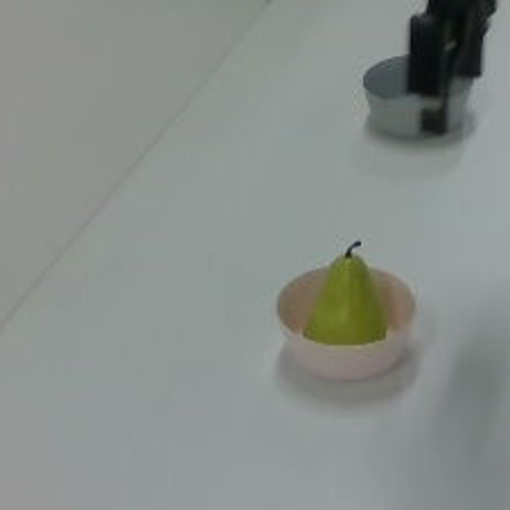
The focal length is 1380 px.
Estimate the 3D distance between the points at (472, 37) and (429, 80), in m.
0.115
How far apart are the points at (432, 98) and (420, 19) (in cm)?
7.0
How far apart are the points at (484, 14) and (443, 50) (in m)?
0.090
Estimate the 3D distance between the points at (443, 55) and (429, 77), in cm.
2.3
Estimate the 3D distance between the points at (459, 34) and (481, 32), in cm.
8.5
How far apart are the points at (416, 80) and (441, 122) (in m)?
0.049
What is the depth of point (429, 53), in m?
1.004
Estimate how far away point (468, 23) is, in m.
1.029
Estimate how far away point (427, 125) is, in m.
1.059
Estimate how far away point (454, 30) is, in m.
1.029
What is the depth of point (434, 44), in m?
1.000
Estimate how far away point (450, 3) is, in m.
1.011
